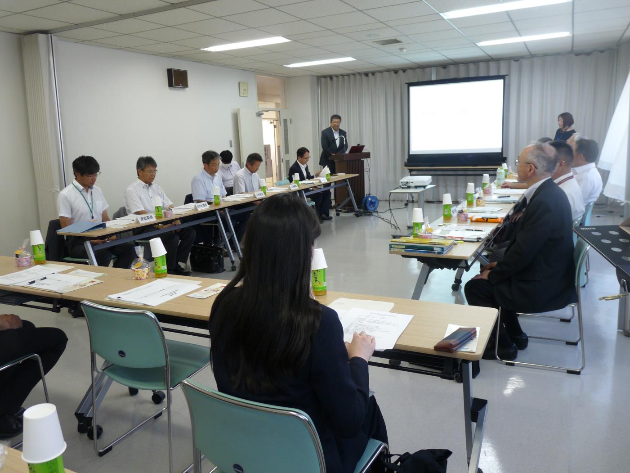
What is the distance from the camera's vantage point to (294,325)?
1152 millimetres

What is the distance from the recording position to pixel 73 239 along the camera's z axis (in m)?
3.96

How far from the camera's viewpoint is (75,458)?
84.3 inches

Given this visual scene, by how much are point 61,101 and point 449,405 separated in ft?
18.8

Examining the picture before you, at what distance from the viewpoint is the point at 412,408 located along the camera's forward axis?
243 centimetres

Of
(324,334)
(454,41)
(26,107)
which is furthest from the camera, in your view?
(454,41)

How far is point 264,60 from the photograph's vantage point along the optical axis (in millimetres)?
8125

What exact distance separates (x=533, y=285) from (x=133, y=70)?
631 centimetres

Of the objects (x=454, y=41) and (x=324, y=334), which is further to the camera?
(x=454, y=41)

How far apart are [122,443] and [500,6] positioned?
5357mm

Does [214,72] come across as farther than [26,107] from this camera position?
Yes

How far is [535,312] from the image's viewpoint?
9.04ft

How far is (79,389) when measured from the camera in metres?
2.74

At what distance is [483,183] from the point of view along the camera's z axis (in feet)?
18.7

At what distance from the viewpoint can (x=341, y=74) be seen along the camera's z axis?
396 inches

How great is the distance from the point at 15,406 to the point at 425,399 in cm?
202

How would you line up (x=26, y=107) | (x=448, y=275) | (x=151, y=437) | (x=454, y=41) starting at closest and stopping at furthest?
(x=151, y=437) → (x=448, y=275) → (x=26, y=107) → (x=454, y=41)

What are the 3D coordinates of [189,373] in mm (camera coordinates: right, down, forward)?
(-524, 572, 1984)

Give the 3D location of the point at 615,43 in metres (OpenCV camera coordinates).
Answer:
(4.77, -3.06, 7.55)

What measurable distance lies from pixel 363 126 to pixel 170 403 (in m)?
9.06

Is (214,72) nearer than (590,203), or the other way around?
(590,203)

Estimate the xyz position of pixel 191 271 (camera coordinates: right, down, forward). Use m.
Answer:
(-1.36, 0.38, 5.23)

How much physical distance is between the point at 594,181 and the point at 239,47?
4.95 metres
